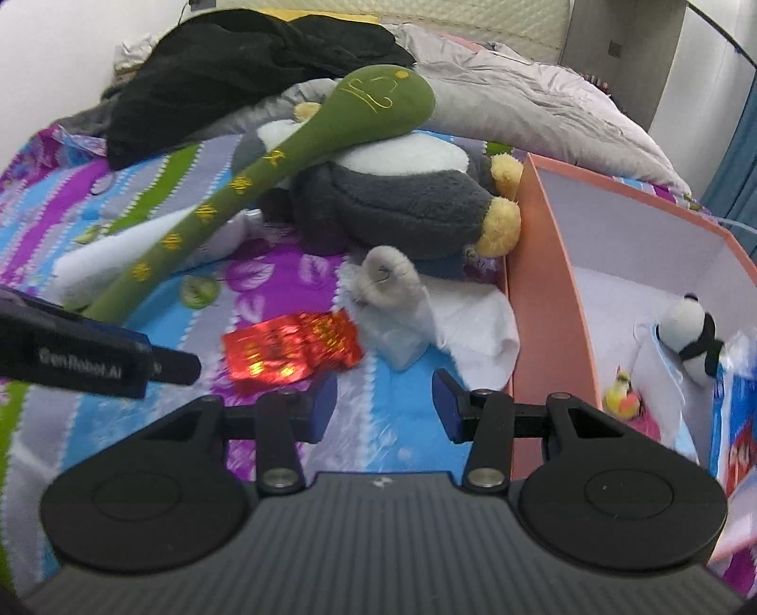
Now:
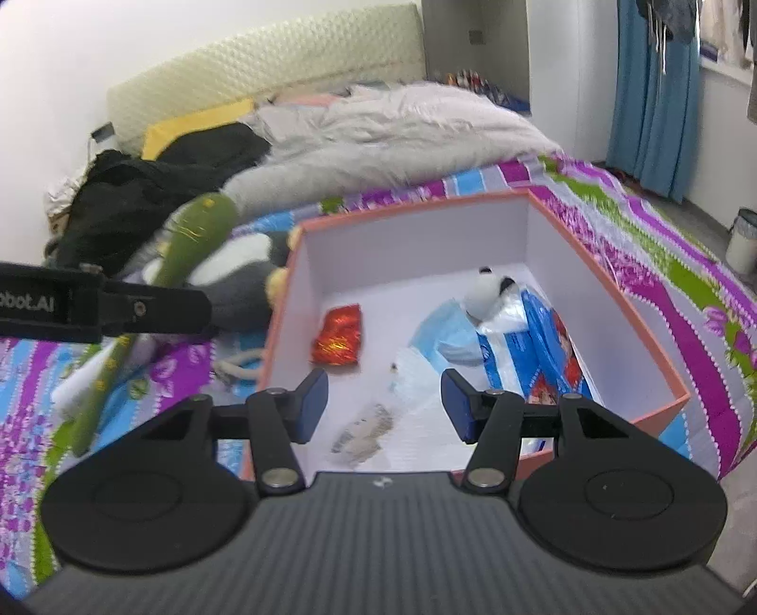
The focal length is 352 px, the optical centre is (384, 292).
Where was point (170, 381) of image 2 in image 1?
[259, 295]
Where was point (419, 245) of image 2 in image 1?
[627, 238]
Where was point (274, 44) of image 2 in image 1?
out of view
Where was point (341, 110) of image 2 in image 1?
[491, 59]
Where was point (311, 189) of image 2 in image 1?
[483, 123]
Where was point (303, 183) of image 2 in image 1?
[476, 112]
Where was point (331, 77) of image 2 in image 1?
[466, 28]
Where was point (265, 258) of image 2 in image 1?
[469, 177]
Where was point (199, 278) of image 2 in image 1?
[366, 163]
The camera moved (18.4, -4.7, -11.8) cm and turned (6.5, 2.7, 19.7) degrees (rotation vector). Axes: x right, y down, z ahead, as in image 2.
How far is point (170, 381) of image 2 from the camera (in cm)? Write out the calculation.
In image 1: (259, 295)
Lens distortion: too large to triangulate
Depth ≈ 40.5 cm
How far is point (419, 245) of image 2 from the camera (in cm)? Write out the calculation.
In image 1: (627, 238)
Lens distortion: too large to triangulate
Depth ≈ 47.0 cm
